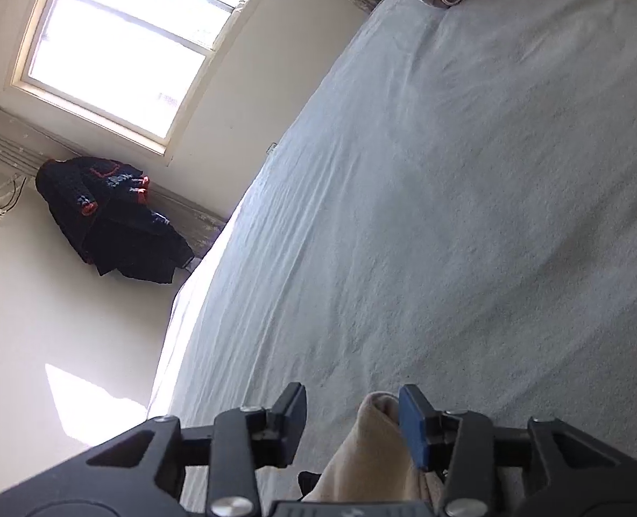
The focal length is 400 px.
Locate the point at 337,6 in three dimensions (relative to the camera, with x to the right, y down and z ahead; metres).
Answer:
(0.074, -1.368, 1.858)

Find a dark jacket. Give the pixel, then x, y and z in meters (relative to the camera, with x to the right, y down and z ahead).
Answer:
[115,219], at (-1.215, -0.254, 2.184)

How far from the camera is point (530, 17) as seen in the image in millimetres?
298

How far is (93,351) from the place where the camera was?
6.459 ft

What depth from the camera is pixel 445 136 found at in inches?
13.72

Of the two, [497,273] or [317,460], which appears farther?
[317,460]

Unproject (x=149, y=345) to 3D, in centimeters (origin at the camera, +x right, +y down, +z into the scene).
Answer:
(-101.6, 50.0, 220.9)

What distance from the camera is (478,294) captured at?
0.231m

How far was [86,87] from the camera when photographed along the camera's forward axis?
2.171m

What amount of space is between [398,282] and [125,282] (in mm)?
2463

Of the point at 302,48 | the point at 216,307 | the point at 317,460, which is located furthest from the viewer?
the point at 302,48

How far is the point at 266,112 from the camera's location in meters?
2.263

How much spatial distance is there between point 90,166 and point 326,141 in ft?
6.960

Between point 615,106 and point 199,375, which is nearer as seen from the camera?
point 615,106

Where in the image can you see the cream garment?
(373,456)

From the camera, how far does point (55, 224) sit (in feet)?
7.684

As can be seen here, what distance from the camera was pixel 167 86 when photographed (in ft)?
7.389

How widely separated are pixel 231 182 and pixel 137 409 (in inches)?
59.16

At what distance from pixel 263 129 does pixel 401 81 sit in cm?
192.7

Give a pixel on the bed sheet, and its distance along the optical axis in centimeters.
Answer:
(507, 235), 22.8 centimeters

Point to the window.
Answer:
(132, 31)
